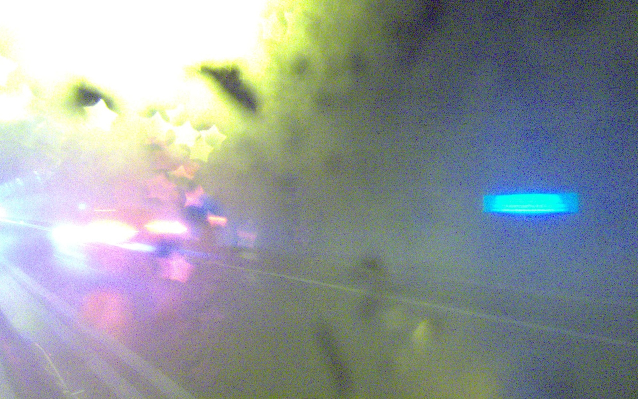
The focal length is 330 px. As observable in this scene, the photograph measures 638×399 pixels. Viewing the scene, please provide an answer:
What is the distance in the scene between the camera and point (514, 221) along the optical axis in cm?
550

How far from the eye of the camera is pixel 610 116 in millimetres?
4744

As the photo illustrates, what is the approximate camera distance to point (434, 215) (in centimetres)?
643

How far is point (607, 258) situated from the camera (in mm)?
4700

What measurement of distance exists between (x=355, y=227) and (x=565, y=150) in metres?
4.10

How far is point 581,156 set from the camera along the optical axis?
16.4 feet

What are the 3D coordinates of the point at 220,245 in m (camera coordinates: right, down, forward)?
(-1.37, 0.67, 4.84)

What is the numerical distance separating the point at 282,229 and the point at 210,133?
14.5 ft

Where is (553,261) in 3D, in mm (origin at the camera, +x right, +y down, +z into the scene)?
(3655, 941, 5071)

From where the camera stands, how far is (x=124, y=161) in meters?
16.4

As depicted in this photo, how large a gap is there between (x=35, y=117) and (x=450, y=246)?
615 inches

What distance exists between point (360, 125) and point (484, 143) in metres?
2.60

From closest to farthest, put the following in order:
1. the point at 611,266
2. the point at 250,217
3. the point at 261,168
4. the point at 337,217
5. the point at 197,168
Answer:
1. the point at 611,266
2. the point at 337,217
3. the point at 261,168
4. the point at 250,217
5. the point at 197,168

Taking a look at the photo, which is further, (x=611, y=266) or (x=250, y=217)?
(x=250, y=217)

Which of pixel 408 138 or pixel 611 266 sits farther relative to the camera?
pixel 408 138

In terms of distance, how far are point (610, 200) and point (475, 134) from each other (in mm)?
2139

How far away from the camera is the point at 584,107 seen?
16.1 feet

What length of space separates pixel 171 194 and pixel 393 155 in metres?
9.95

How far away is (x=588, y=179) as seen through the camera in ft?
16.2

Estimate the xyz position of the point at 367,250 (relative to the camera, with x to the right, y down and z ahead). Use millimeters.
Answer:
(1159, 1114, 7276)

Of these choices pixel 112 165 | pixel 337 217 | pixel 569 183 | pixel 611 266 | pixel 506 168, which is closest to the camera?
pixel 611 266

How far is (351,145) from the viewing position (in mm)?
7711

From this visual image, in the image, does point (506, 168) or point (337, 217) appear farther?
point (337, 217)
